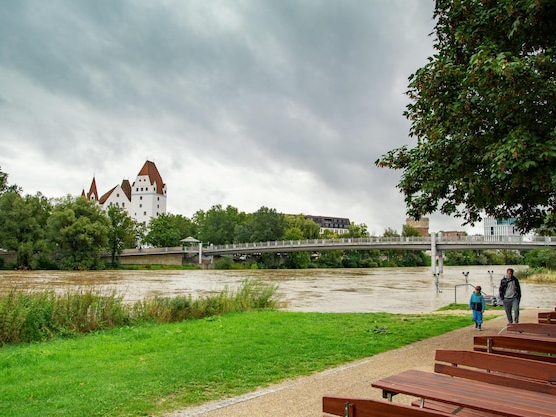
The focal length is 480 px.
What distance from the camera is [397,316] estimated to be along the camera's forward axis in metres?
13.8

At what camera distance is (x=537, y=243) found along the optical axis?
48890 millimetres

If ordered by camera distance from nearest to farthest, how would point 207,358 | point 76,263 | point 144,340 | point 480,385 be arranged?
point 480,385 < point 207,358 < point 144,340 < point 76,263

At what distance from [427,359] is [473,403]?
467 cm

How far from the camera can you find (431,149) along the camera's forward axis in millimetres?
8200

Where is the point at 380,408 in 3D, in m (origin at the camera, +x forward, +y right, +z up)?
(2.46, 0.52, -1.02)

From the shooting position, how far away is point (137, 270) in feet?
210

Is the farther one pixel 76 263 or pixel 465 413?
pixel 76 263

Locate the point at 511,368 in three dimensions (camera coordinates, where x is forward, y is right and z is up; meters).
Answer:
(3.69, 1.79, -1.23)

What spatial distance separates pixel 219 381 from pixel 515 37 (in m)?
6.66

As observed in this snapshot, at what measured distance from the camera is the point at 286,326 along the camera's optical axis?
10944 mm

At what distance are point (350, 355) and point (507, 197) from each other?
371 cm

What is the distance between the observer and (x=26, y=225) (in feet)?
186

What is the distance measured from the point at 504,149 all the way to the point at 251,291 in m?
11.8

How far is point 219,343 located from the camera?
862 cm

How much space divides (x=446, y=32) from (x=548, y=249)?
166ft

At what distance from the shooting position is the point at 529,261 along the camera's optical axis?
183 ft

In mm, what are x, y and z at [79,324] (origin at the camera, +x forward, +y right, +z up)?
(11089, -4561, -2666)

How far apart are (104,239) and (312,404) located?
5868cm

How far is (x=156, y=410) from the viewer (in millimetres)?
4868

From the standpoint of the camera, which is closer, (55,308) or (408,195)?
(408,195)

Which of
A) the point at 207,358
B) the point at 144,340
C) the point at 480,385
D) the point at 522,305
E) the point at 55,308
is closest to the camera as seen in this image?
the point at 480,385
